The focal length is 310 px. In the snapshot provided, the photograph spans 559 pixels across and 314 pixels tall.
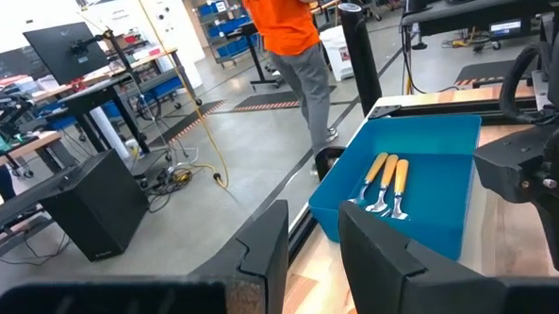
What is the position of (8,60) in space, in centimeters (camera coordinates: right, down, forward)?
(-344.4, -122.0, 392.8)

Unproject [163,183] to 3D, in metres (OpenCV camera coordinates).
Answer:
(-1.069, 0.244, 2.836)

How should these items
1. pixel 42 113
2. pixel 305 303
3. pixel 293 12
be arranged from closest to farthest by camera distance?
pixel 305 303, pixel 293 12, pixel 42 113

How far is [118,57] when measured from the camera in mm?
2980

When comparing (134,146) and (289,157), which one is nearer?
(289,157)

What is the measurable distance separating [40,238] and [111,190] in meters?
1.135

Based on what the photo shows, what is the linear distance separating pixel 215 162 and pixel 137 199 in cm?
76.8

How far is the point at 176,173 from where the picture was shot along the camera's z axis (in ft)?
9.540

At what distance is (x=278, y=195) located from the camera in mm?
2105

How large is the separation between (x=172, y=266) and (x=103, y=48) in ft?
7.915

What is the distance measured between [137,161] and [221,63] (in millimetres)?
3751

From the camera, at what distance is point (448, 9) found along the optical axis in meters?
0.817

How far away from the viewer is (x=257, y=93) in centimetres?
446.1

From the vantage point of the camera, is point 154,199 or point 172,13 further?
point 172,13

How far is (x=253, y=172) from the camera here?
2518mm

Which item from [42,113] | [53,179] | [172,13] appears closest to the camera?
[53,179]

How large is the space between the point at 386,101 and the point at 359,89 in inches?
49.67

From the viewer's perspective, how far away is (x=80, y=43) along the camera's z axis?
2643mm

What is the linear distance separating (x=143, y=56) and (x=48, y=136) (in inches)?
89.10

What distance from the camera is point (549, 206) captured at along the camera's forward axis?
22.4 centimetres

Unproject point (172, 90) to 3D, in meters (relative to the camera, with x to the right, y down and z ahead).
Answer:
(-1.546, -0.951, 4.432)

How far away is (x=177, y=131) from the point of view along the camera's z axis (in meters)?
4.085

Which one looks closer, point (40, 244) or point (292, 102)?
point (40, 244)
